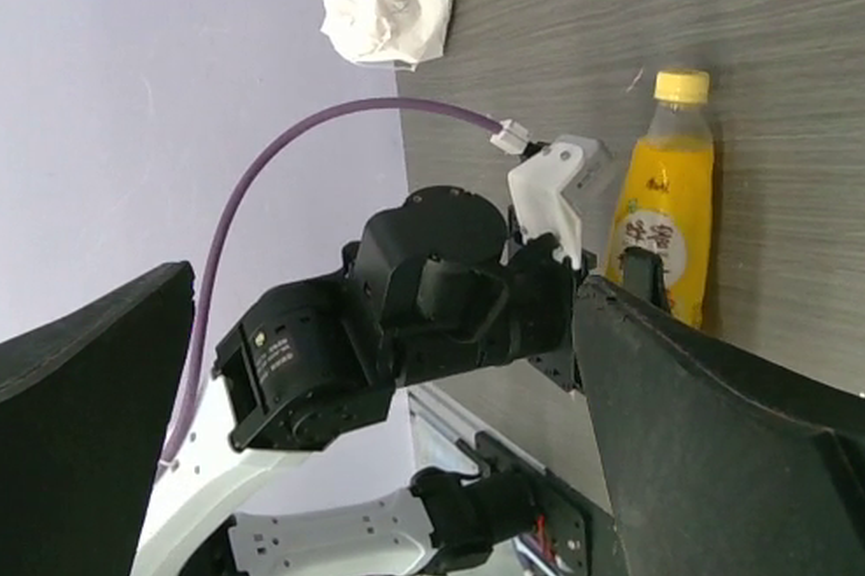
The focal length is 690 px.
[request] The yellow cap sits on which side of the fingers, left or right?
[reply] right
[request] Is the gripper going to be short of the yellow bottle even after moving 9cm in the direction it points?
[reply] Yes.
[request] How far forward is the yellow cap, measured from the fingertips along where the gripper points (cm)? Just the number.
[reply] 23.4
[request] How far do I shift left or right to line up with the yellow bottle (cm)?
[reply] right 16.6
